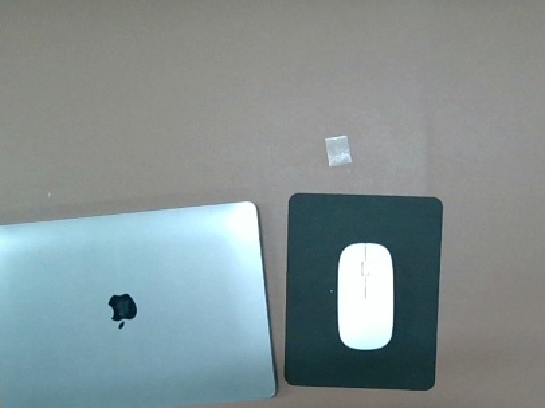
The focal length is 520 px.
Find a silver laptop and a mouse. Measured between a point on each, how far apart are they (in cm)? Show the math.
Silver laptop: pixel (122, 310), depth ≈ 55.5 cm
Mouse: pixel (364, 282), depth ≈ 55.5 cm
Difference across the image ≈ 26.0 cm
Depth difference = 55.5 - 55.5 = 0.0 cm
Straight-line distance = √(difference across the image² + depth difference²) = √(26.0² + 0.0²) = 26.0 cm
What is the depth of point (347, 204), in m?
0.550
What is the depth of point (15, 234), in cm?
55.3
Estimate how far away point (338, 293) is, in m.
0.556
